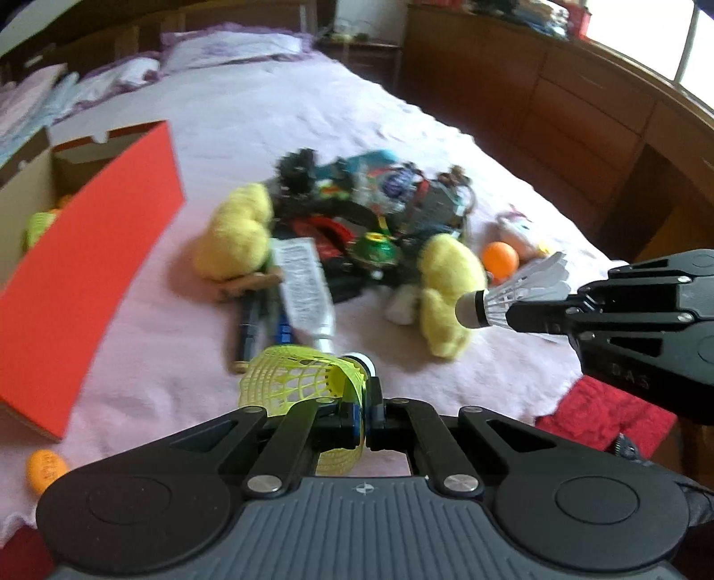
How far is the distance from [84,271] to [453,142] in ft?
2.140

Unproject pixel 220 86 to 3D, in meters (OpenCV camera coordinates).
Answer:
(-0.451, -0.683, 0.804)

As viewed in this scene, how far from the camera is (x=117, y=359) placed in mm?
232

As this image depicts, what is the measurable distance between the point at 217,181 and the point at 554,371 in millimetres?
485

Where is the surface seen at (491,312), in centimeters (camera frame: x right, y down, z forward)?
(8.3, 0.4, 20.9)

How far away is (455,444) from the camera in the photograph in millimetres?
74

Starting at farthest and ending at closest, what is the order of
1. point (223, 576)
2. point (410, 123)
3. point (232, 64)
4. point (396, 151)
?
1. point (232, 64)
2. point (410, 123)
3. point (396, 151)
4. point (223, 576)

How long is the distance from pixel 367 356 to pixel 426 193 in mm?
176

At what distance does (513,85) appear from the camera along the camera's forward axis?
3.633ft

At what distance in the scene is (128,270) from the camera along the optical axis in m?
0.277

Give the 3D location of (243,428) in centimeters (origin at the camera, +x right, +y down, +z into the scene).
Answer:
(-3.3, 3.4, 8.3)

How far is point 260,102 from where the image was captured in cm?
68.5

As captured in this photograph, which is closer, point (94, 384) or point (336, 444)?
point (336, 444)

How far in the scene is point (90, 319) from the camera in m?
0.222

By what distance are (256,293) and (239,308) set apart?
0.024 m

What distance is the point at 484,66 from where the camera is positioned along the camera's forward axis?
1.188 meters

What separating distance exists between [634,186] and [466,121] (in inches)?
35.18

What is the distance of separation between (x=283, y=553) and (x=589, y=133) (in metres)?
1.365

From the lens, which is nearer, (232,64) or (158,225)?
(158,225)

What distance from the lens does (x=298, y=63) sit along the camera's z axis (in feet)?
3.531

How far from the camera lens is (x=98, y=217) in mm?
218

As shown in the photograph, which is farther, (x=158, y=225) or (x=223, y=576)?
(x=158, y=225)

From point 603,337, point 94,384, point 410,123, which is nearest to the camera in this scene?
point 603,337
